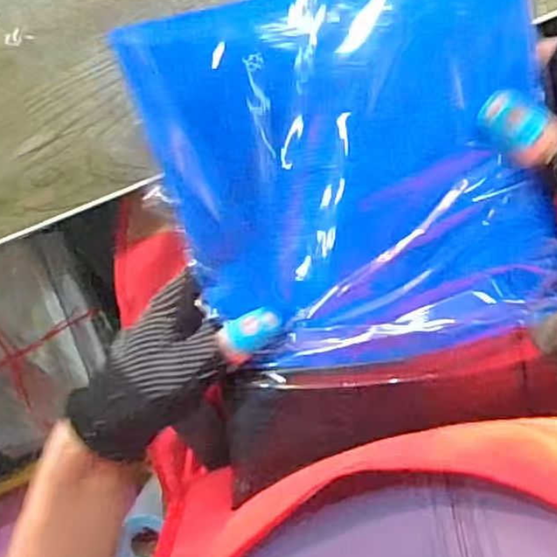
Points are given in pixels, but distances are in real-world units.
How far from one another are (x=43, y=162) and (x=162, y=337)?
5.86 inches

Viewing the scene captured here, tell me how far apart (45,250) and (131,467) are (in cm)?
54.7

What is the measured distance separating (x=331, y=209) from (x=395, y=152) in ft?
0.132

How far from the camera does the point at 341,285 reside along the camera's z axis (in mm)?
312

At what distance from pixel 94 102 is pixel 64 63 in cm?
2.9

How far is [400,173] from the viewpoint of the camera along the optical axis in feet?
0.966

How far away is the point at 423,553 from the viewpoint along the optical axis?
9.04 inches

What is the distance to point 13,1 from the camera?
0.393 m

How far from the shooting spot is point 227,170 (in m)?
0.313

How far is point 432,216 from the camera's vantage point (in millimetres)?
301

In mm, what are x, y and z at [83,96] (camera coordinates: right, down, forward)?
(-120, -115, 403)

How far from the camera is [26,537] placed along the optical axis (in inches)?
14.32

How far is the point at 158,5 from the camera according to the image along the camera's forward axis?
1.252 ft

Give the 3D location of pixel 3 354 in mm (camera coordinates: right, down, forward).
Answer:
(-369, 98, 924)

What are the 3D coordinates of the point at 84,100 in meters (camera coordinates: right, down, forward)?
(-0.119, -0.113, 0.404)
